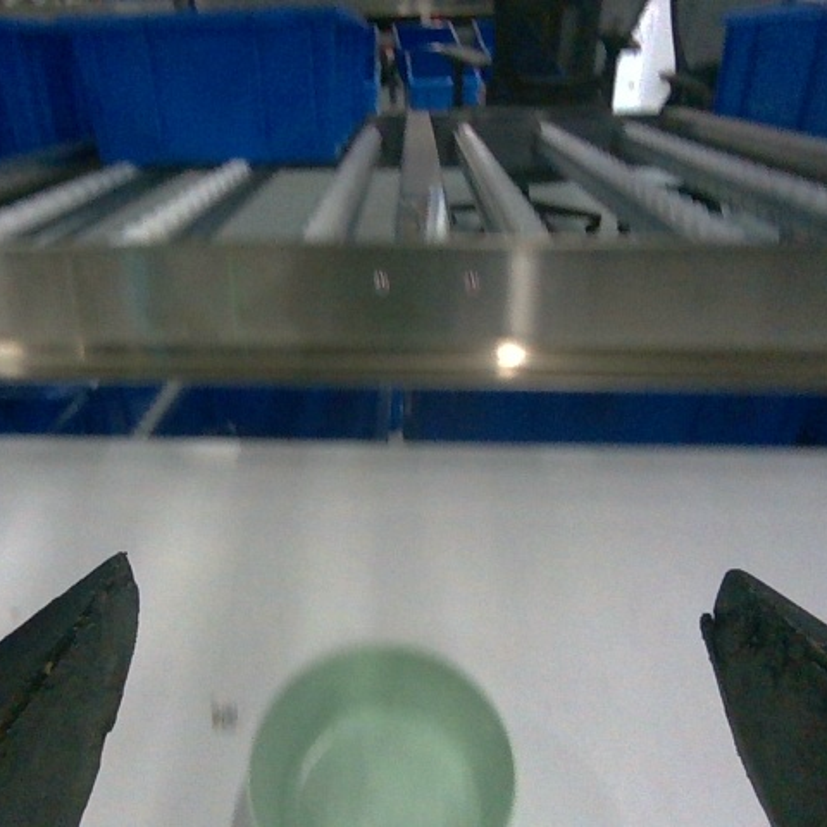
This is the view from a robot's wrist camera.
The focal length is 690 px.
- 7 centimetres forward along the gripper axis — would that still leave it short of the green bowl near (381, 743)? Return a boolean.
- True
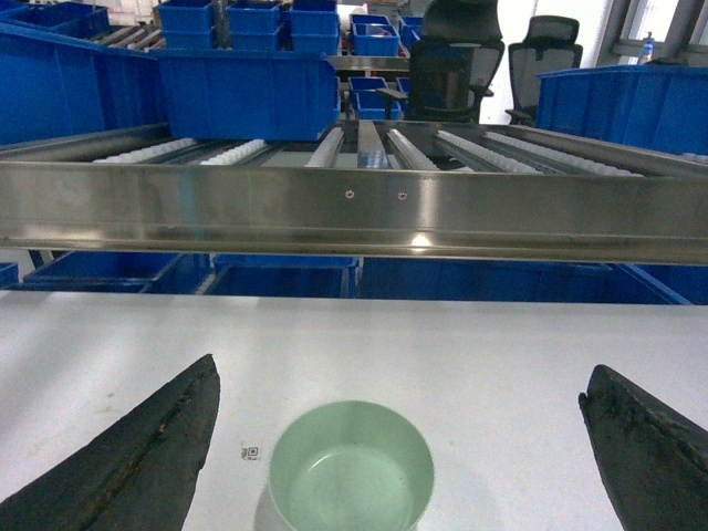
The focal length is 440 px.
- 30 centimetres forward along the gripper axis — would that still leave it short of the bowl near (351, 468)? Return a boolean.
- False
